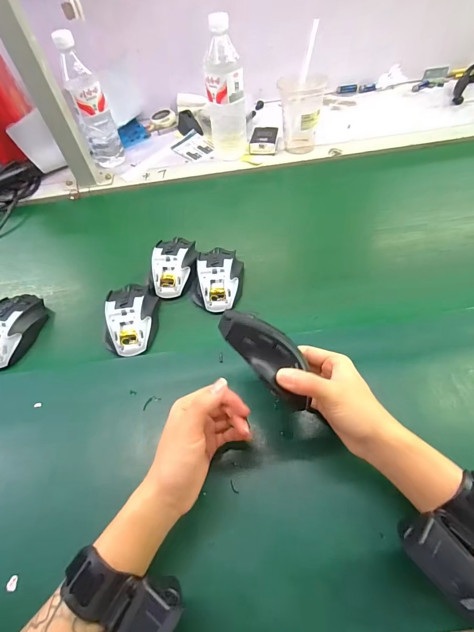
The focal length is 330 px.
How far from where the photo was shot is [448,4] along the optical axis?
0.716m

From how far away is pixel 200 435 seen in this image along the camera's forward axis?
0.283 m

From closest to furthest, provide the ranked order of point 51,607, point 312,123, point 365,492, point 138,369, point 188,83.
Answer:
1. point 51,607
2. point 365,492
3. point 138,369
4. point 312,123
5. point 188,83

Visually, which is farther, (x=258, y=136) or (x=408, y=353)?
(x=258, y=136)

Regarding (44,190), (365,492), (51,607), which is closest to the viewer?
(51,607)

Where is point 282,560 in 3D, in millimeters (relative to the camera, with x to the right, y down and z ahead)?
(42, 227, 307)

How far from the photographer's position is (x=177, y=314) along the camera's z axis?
1.557 ft

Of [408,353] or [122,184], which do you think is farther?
[122,184]

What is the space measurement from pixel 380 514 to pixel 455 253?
391mm

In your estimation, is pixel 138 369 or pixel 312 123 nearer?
pixel 138 369

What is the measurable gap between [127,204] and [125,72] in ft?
0.918

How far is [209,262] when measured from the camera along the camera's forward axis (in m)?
0.483

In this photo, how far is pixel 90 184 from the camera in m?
0.668

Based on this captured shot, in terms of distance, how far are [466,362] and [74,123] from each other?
72.4 cm

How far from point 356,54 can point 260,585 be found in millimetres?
986

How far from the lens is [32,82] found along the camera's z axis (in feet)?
1.718

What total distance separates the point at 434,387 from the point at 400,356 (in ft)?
0.183

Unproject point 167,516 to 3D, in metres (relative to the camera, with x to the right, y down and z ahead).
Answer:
(-0.059, 0.171, 0.281)

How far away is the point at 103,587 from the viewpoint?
0.251 metres

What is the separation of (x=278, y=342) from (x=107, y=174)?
1.931ft

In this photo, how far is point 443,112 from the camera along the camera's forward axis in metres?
0.743

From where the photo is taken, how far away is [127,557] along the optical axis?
263mm

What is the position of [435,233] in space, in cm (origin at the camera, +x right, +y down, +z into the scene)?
(32.1, -13.3, 53.5)
